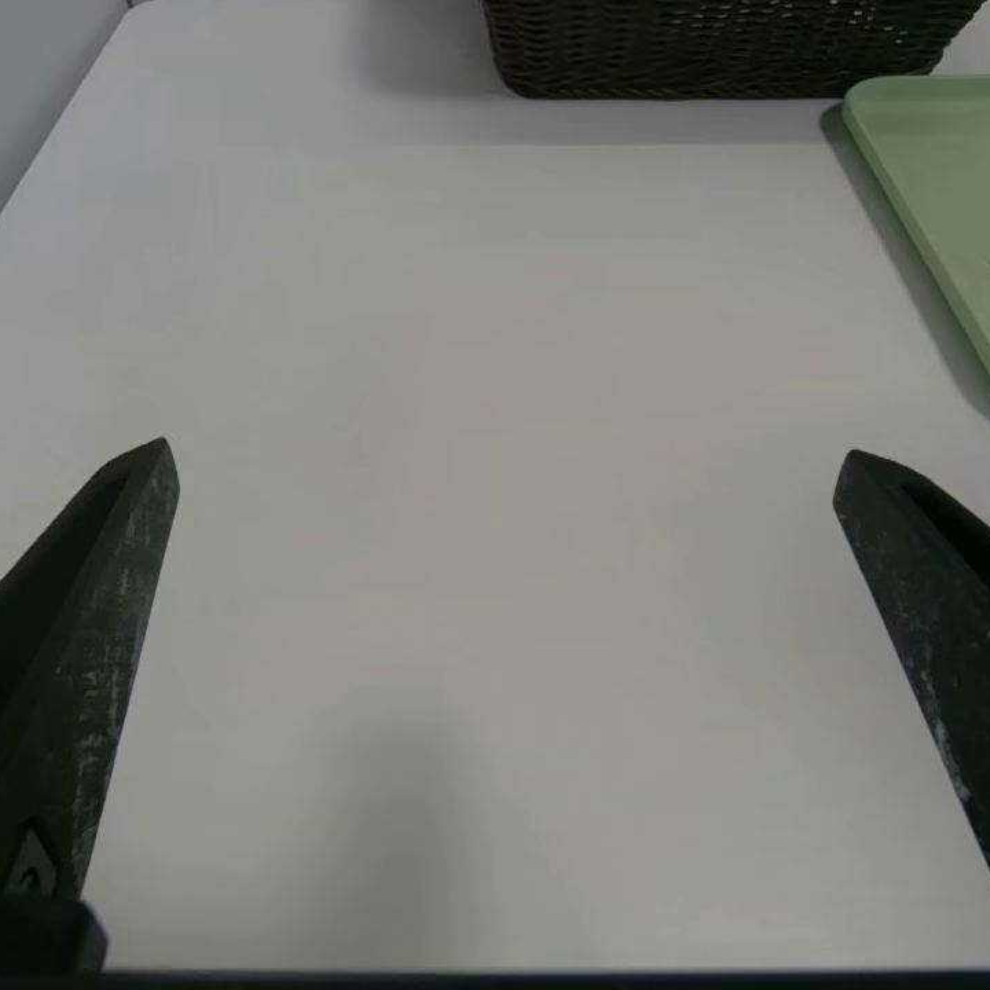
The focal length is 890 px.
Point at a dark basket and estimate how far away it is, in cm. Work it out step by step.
Location: (585, 50)
Endpoints: (494, 49), (942, 49)
Size in pixels = 942 - 494 = 448 px
Physical size ~ 23.4 cm
Depth = focal length * physical size / size in pixels = 890 * 23.4 / 448 = 46.5 cm
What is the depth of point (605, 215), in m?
0.415
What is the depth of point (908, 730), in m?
0.244
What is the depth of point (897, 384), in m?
0.335
